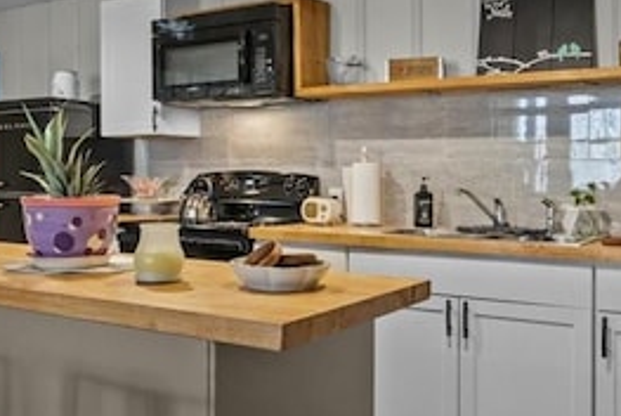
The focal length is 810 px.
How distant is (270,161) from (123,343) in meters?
2.90

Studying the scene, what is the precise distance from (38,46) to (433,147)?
299 cm

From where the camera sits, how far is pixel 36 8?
215 inches

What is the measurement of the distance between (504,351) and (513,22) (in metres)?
1.50

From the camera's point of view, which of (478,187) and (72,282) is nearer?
(72,282)

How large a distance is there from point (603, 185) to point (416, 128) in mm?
883

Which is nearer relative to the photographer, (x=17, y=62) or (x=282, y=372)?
(x=282, y=372)

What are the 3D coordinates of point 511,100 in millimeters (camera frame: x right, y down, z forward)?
(899, -490, 3785)

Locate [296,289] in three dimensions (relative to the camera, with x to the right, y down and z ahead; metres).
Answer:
(-0.03, 0.16, 1.63)

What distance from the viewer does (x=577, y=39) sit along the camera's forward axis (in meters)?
3.60

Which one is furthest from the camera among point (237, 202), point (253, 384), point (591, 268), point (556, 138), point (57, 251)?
point (237, 202)

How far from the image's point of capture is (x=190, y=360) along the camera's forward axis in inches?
59.0

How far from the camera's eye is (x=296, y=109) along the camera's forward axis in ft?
14.3

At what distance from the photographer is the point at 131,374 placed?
1578mm

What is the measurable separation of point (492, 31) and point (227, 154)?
5.32 ft

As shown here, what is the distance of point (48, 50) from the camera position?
17.7 ft

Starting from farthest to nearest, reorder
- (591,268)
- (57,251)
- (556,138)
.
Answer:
(556,138) → (591,268) → (57,251)

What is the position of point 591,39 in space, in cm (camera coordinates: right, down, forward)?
(119, -72, 358)

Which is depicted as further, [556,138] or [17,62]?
[17,62]

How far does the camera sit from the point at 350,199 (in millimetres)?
4021

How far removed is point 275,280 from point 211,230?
7.68ft

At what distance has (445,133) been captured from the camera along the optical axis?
12.9ft

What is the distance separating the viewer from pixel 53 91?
5273 mm
